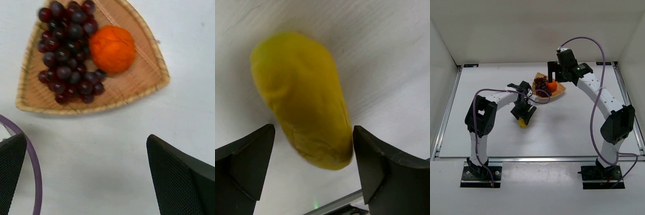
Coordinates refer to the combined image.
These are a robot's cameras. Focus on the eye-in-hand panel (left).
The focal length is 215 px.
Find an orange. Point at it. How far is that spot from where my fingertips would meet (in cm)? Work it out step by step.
Where the fingertips would meet: pixel (86, 137), depth ≈ 14.9 cm
Orange: pixel (111, 48), depth ≈ 28.4 cm
Ahead = object depth - fingertip depth = 28.4 - 14.9 = 13.5 cm
Right of the fingertips ≈ 2.8 cm
Down from the fingertips ≈ -10.2 cm
Straight-line distance = sqrt(ahead^2 + right^2 + down^2) = sqrt(13.5^2 + 2.8^2 + (-10.2)^2) = 17.2 cm
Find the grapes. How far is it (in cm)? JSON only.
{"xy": [67, 51], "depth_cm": 28.0}
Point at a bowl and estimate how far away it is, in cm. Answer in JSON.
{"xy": [144, 79], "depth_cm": 32.1}
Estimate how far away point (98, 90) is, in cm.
31.9
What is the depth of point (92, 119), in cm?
36.1
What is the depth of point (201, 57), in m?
0.338
